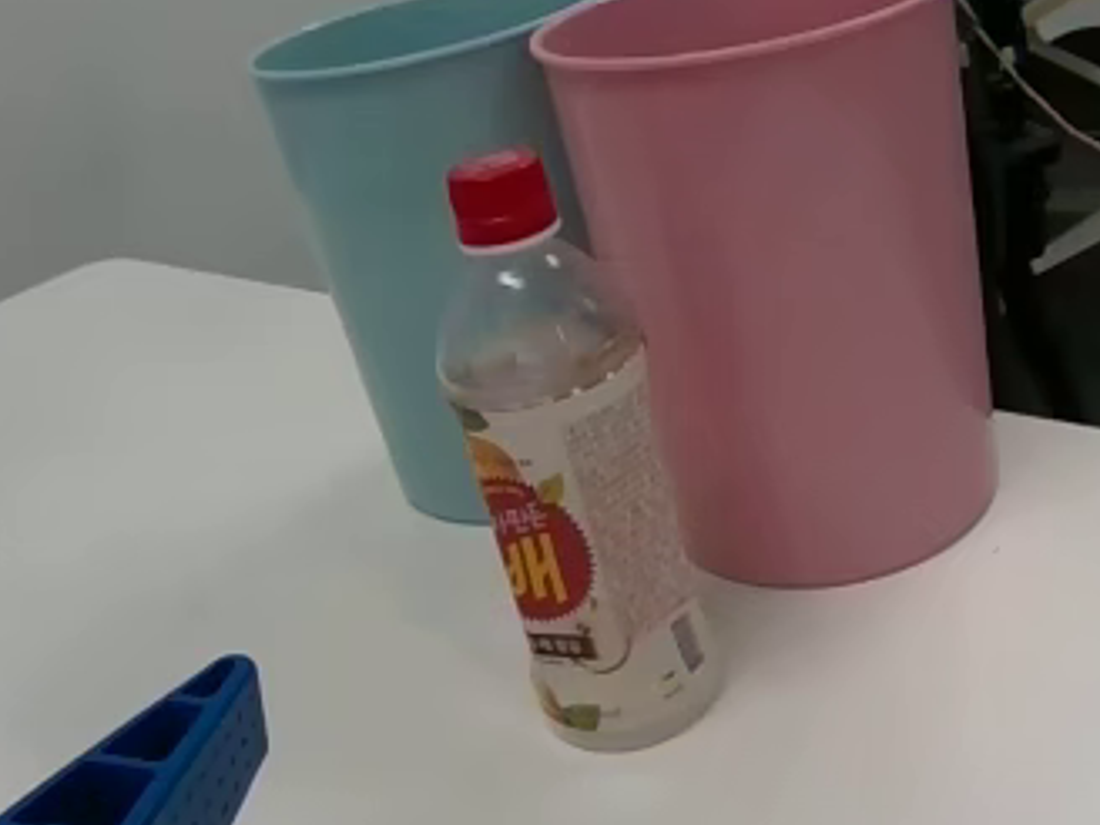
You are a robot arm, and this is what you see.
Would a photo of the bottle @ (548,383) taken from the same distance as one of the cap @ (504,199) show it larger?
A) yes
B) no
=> A
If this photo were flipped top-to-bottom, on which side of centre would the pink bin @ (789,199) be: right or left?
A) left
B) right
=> B
